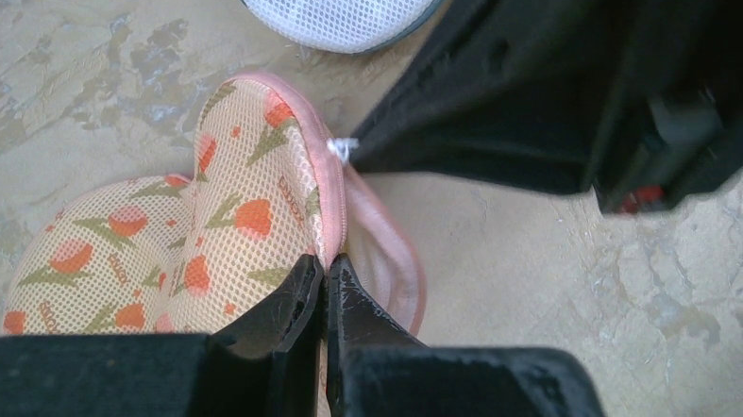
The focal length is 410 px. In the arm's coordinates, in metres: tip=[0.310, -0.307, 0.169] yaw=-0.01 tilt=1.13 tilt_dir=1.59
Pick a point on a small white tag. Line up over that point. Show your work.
Small white tag: at (341, 145)
Going straight down, the gripper lands at: (351, 288)
Gap right in the image ≈ 0.006 m (as if seen from straight overhead; perspective puts the point's pixel left of the landing spot)
Gap up in the image ≈ 0.041 m
Image right, in the arm's axes = (cos(yaw), sin(yaw)) = (cos(-0.01), sin(-0.01)) = (1.000, -0.010)
Image up, in the arm's axes = (-sin(yaw), cos(yaw)) = (0.010, 1.000)
Move = gap right * image right + gap up * image up = 0.006 * (1.000, -0.010) + 0.041 * (0.010, 1.000) = (0.006, 0.041) m
New position = tip + move = (0.310, -0.307) + (0.006, 0.041) = (0.316, -0.266) m
Length of the move = sqrt(0.006^2 + 0.041^2) = 0.041 m
Lined up before moving (within 0.02 m)? 0.041 >= 0.02, so no
